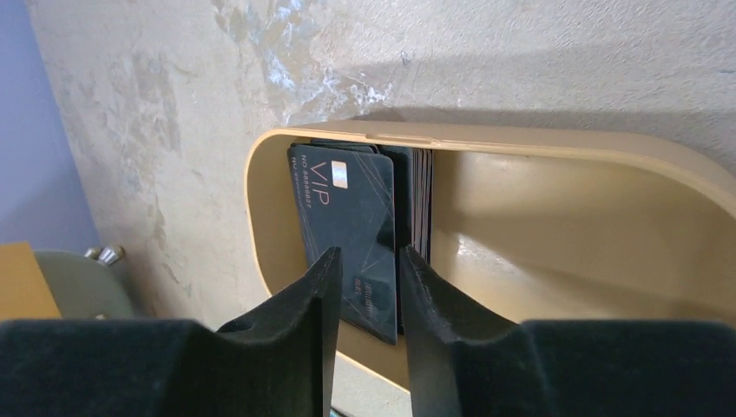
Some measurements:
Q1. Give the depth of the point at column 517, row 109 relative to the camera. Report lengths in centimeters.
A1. about 13.3 centimeters

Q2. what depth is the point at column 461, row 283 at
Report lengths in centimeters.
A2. about 16.6 centimeters

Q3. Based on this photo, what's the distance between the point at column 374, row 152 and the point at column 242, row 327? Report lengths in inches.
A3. about 3.2 inches

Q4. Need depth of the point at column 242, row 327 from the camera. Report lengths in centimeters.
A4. about 7.3 centimeters

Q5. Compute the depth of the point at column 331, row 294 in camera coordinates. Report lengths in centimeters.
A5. about 10.9 centimeters

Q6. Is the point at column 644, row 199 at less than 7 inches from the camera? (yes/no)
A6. yes

